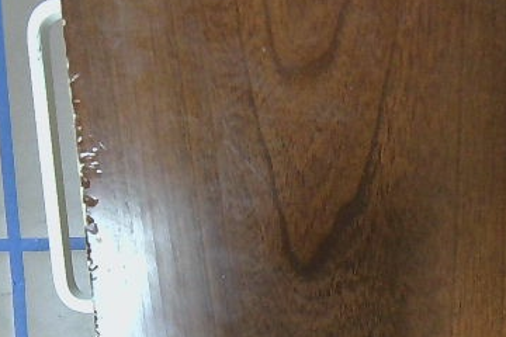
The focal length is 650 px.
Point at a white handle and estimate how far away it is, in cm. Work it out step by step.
Pixel: (48, 13)
Edges: (41, 3), (73, 309)
Size in pixels = √((73 - 41)² + (309 - 3)²) = 308 px
Physical size ≈ 16.2 cm
Distance from the camera = focal length × physical size / size in pixels = 650 × 16.2 / 308 = 34.2 cm
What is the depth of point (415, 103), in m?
0.294
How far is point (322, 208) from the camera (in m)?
0.300
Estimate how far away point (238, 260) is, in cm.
30.3
